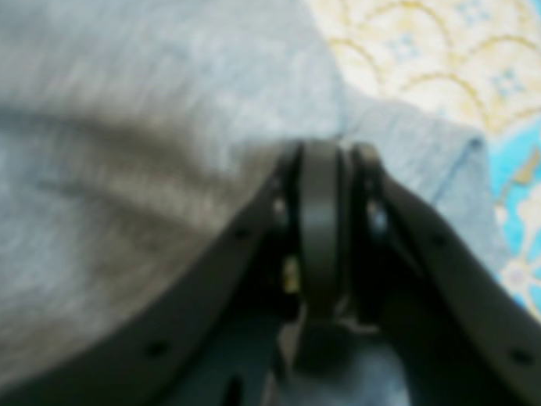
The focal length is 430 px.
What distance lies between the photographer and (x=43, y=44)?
0.456ft

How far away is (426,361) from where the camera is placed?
0.240 ft

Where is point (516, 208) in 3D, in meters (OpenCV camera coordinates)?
(0.086, 0.002, 0.140)

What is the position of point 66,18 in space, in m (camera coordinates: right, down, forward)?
(-0.060, -0.055, 0.138)

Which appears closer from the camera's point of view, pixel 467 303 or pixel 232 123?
pixel 467 303

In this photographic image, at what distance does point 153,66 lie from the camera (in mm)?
133

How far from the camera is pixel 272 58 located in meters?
0.133

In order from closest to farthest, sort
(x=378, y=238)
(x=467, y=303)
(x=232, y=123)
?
(x=467, y=303) → (x=378, y=238) → (x=232, y=123)

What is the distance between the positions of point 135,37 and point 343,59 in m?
0.066

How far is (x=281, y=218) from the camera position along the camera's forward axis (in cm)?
9.1

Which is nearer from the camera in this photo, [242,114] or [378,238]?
[378,238]

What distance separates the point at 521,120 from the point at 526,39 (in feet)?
0.095

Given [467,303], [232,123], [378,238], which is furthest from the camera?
[232,123]

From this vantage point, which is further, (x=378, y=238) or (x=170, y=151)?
(x=170, y=151)

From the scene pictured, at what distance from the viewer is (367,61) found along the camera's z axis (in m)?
0.146

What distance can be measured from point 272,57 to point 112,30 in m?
0.048

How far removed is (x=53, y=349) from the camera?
147mm

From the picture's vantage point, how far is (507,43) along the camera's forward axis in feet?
0.459

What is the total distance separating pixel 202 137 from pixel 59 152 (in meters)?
0.046

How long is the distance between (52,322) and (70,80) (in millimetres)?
76

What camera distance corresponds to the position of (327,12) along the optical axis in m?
0.148

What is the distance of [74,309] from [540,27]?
7.22 inches

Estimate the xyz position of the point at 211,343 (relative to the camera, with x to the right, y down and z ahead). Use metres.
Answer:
(-0.008, 0.019, 0.062)
